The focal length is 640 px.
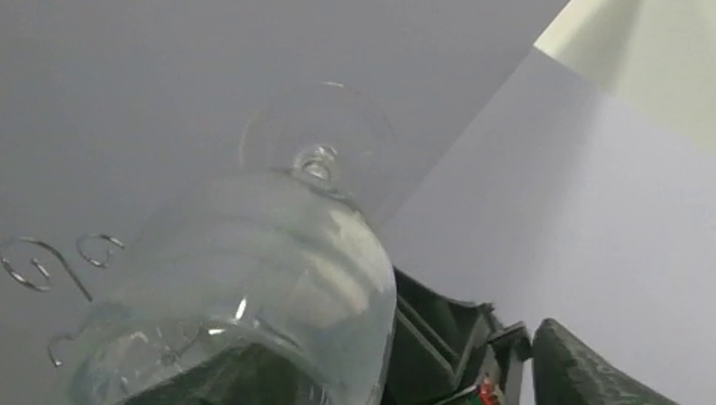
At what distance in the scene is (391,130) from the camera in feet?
3.223

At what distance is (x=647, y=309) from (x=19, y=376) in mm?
820

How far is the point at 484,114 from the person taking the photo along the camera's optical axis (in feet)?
3.556

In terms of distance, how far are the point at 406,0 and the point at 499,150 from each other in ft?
1.000

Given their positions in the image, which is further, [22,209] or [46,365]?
[46,365]

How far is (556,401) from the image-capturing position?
111 millimetres

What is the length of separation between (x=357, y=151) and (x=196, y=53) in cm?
30.0

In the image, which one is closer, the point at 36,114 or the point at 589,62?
the point at 36,114

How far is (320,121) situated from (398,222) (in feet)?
0.912

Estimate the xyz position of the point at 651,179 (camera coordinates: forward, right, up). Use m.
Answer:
(0.891, 0.429, 0.035)

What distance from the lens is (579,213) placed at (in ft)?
3.054

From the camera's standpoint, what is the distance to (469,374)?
0.699ft

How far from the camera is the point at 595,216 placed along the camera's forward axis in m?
0.916

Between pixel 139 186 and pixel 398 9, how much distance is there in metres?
0.395

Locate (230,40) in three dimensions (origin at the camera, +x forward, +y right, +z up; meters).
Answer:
(0.749, -0.138, 0.178)

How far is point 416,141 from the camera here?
3.372 ft

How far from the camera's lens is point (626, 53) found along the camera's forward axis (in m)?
1.039

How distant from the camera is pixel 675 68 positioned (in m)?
0.989

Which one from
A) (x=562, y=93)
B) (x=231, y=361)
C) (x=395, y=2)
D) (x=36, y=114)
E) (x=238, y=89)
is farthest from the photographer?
(x=562, y=93)

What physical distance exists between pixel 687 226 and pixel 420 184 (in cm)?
43.9

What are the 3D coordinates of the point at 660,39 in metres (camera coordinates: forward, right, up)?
(1.019, 0.499, 0.271)

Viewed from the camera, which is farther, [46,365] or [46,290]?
[46,365]

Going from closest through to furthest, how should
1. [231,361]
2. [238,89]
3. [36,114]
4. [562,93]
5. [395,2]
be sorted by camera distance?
[231,361]
[36,114]
[238,89]
[395,2]
[562,93]
